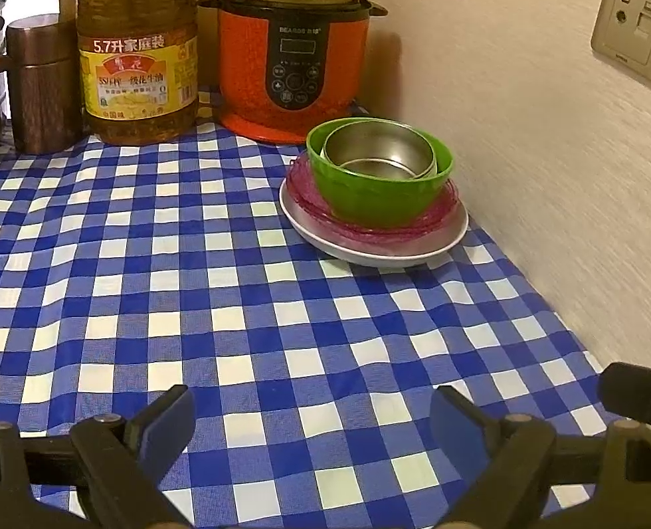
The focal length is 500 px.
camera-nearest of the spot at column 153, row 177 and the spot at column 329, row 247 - The spot at column 329, row 247.
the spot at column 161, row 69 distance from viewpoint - 23.3 inches.
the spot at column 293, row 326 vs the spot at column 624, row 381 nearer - The spot at column 624, row 381.
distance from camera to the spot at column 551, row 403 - 14.8 inches.
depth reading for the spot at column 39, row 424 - 12.3 inches.
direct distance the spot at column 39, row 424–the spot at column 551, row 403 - 16.1 inches.
